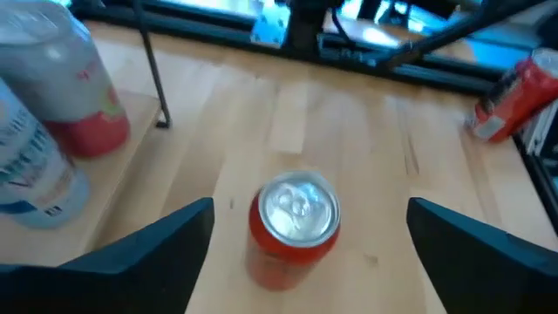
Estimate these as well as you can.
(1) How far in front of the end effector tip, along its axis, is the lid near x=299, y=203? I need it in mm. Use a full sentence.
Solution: The fingertips would draw even with the lid near x=299, y=203 after a forward move of 71 millimeters.
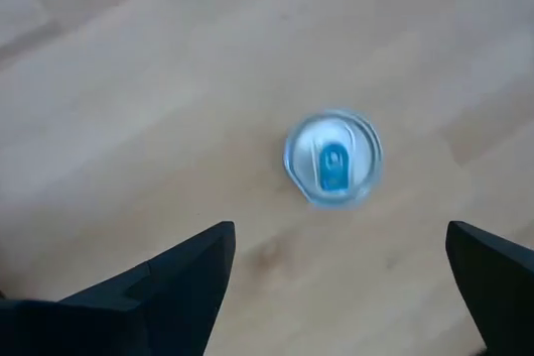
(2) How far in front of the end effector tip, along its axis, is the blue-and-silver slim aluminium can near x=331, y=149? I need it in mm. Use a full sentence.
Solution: The fingertips would draw even with the blue-and-silver slim aluminium can near x=331, y=149 after a forward move of 197 millimeters.
